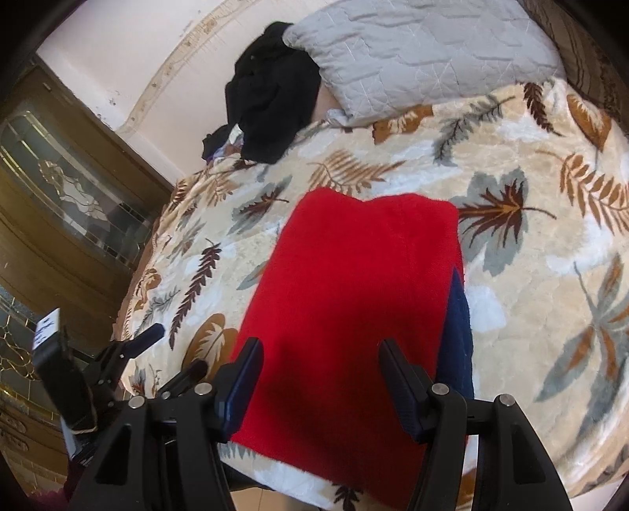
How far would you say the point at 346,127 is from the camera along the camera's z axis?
0.42 metres

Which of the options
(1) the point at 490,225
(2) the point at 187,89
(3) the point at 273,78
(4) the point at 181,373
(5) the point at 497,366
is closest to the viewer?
(5) the point at 497,366

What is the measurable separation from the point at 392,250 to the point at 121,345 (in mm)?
284

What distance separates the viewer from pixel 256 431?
0.477 ft

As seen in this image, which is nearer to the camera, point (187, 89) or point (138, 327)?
point (138, 327)

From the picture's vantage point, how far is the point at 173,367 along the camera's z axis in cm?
32.2

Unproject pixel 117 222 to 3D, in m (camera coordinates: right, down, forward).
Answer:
(-1.038, -0.283, 0.899)

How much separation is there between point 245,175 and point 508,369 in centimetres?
64.1

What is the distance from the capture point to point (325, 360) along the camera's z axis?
0.499 feet

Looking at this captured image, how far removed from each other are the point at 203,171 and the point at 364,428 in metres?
0.91

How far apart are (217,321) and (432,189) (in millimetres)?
337

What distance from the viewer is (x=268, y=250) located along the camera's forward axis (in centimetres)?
35.0

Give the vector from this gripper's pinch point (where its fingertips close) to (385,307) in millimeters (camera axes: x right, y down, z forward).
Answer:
(43, -17, 27)

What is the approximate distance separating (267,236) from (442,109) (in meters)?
0.37

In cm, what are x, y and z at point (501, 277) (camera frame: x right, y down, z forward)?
(15.8, 0.0, 16.6)

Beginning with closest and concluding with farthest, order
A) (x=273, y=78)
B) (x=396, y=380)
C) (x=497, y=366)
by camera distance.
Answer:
(x=396, y=380) → (x=497, y=366) → (x=273, y=78)

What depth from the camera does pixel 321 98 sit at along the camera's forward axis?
48.7 cm

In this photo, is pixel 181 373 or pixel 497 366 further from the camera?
pixel 181 373

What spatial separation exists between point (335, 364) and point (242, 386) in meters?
0.08

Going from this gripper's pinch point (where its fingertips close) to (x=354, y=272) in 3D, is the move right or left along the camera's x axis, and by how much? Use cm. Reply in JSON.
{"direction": "right", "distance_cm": 2.5}

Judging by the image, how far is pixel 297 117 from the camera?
1.689ft

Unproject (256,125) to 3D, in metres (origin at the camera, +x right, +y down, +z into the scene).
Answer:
(-0.165, -0.399, 0.530)

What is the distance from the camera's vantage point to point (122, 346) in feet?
0.61

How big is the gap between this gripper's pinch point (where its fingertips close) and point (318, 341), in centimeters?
3.2

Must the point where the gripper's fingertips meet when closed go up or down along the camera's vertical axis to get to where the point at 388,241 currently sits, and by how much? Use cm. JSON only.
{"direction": "up", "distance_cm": 6.5}

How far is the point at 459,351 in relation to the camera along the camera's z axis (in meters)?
0.13

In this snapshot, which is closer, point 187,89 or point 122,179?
point 187,89
